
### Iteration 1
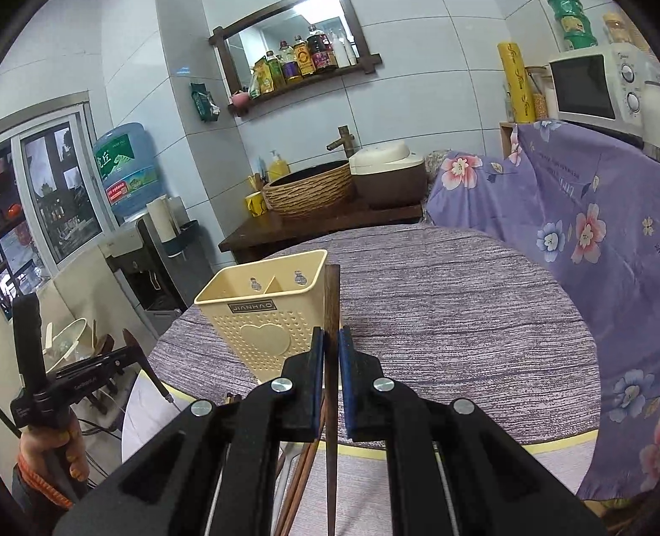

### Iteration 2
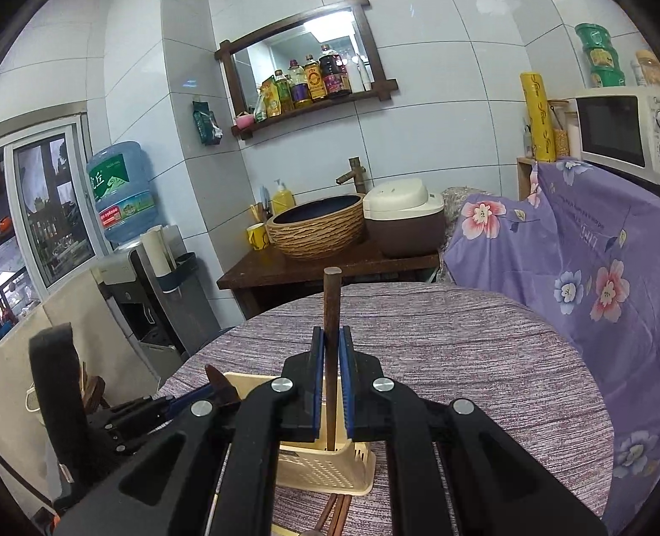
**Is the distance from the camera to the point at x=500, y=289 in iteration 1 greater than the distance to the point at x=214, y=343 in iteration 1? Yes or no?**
No.

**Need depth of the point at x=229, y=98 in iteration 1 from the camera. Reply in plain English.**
Seen from the camera, the point at x=229, y=98 in iteration 1 lies at a depth of 42 inches.

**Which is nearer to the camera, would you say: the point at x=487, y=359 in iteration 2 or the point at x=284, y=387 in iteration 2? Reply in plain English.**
Of the point at x=487, y=359 in iteration 2 and the point at x=284, y=387 in iteration 2, the camera is closer to the point at x=284, y=387 in iteration 2.

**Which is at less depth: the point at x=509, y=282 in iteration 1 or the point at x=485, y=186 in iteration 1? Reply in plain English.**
Of the point at x=509, y=282 in iteration 1 and the point at x=485, y=186 in iteration 1, nearest the camera position is the point at x=509, y=282 in iteration 1.

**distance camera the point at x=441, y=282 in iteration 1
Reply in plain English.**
From where the picture was taken, the point at x=441, y=282 in iteration 1 is about 16 inches away.

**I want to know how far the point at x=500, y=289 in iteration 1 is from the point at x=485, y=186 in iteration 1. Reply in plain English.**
The direct distance between the point at x=500, y=289 in iteration 1 and the point at x=485, y=186 in iteration 1 works out to 17 inches.

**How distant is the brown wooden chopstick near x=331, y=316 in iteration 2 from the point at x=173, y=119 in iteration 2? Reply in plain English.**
As the crow flies, the point at x=173, y=119 in iteration 2 to the brown wooden chopstick near x=331, y=316 in iteration 2 is 41 inches.

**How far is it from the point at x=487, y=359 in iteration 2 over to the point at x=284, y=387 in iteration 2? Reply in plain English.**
The straight-line distance between the point at x=487, y=359 in iteration 2 and the point at x=284, y=387 in iteration 2 is 15 inches.

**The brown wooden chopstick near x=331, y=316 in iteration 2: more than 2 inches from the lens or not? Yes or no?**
Yes.

